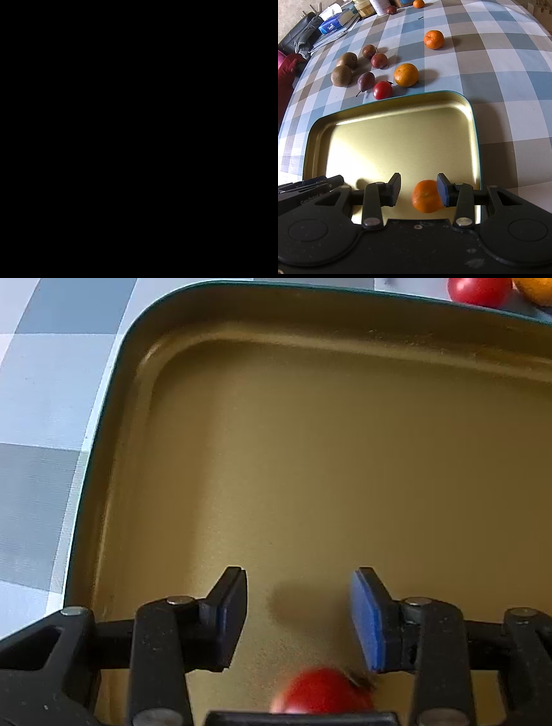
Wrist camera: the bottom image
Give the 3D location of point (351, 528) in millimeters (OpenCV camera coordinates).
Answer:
(30, 11, 193)

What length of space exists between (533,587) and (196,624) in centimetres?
15.0

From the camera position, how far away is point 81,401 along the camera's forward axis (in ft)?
0.70

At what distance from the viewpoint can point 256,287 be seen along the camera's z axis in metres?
0.19

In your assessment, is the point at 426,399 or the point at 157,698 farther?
the point at 426,399

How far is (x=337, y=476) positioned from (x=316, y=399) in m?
0.04

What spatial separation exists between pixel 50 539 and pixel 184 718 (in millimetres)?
154

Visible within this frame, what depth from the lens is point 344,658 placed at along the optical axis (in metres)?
0.18

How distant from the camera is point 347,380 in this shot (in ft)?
0.69

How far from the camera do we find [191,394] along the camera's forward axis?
20.9 centimetres

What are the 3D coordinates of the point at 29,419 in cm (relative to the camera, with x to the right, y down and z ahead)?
(-12.0, -3.8, 21.0)

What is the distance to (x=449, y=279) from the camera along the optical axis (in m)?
0.22

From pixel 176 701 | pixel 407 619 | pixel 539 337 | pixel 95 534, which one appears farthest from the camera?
pixel 539 337

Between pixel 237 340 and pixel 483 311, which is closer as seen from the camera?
pixel 483 311

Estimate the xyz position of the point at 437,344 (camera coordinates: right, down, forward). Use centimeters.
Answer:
(7.6, -7.4, 21.0)

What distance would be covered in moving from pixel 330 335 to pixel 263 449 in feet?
0.20

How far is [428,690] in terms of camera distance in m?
0.07

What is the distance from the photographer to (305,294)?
189 millimetres

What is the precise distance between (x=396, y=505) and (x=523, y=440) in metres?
0.07

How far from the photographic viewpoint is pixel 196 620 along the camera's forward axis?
0.11m

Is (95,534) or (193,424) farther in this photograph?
(193,424)

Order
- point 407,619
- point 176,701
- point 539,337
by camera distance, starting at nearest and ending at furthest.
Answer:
point 176,701
point 407,619
point 539,337

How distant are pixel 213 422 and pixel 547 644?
160mm
